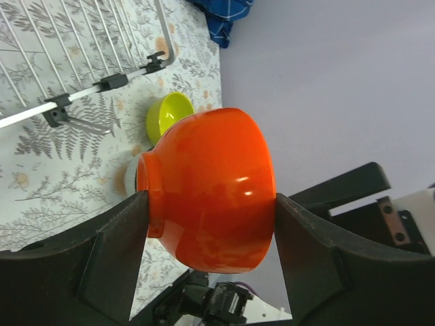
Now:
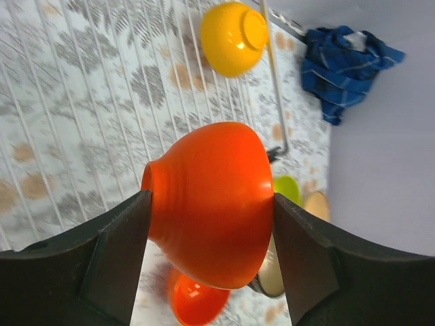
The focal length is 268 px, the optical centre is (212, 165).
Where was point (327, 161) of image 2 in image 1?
[220, 85]
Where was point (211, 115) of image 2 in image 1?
[67, 11]
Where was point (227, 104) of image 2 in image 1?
[90, 0]
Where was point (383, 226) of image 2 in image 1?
[274, 142]
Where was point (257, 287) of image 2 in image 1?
hidden
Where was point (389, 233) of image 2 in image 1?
[280, 147]
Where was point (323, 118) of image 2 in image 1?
[210, 38]
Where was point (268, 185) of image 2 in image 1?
moved
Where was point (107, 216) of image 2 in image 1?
on the gripper
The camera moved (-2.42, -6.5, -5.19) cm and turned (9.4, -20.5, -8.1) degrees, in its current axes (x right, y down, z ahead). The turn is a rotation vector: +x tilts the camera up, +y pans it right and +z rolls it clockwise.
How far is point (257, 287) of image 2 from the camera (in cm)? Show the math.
Match in image 1: hidden, so can't triangulate
Depth by eye ~ 41.2 cm
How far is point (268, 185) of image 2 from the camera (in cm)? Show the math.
Match in image 1: it moved, so can't triangulate
Depth by eye ~ 13.2 cm
